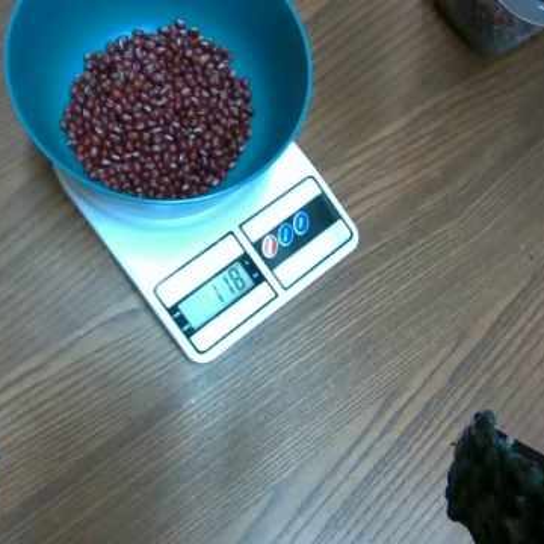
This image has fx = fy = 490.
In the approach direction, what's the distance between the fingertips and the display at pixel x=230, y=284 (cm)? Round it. The display at pixel x=230, y=284 is 23cm ahead.
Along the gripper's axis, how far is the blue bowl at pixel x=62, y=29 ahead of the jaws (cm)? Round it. Approximately 26cm.
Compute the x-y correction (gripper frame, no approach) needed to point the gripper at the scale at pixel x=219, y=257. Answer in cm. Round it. The alignment correction needed for the scale at pixel x=219, y=257 in the tool frame is 1cm to the left and 6cm down.
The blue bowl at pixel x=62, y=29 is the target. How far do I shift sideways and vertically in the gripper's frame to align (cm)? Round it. To line the gripper up with the blue bowl at pixel x=62, y=29 in its own frame, it should move 10cm to the left and 8cm up.
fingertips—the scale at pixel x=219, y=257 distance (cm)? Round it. approx 24cm
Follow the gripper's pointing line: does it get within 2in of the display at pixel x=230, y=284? No
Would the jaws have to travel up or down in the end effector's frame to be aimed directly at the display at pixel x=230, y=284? To aim directly at the display at pixel x=230, y=284, the end effector must shift, in its own frame, down.
